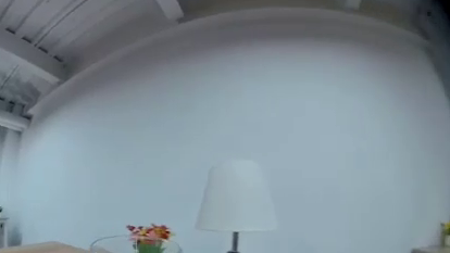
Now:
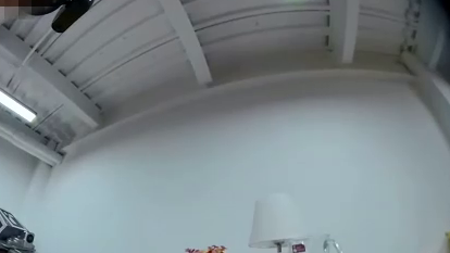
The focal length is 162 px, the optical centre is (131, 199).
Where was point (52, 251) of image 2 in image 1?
[33, 221]
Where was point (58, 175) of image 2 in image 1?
[26, 141]
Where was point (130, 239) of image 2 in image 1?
[100, 203]
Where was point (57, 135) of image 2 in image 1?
[21, 97]
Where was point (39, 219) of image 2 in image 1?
[13, 192]
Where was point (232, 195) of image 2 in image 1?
[203, 150]
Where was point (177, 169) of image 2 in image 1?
[143, 122]
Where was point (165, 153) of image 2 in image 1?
[130, 104]
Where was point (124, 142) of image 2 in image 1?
[87, 96]
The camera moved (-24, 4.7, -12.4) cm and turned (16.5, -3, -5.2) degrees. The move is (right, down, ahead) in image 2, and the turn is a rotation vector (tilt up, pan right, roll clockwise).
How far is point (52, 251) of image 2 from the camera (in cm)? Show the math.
In image 1: (33, 221)
Lens distortion: too large to triangulate
Estimated depth ≈ 234.7 cm
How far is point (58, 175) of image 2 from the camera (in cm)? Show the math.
In image 1: (26, 141)
Lens distortion: too large to triangulate
Estimated depth ≈ 302.9 cm
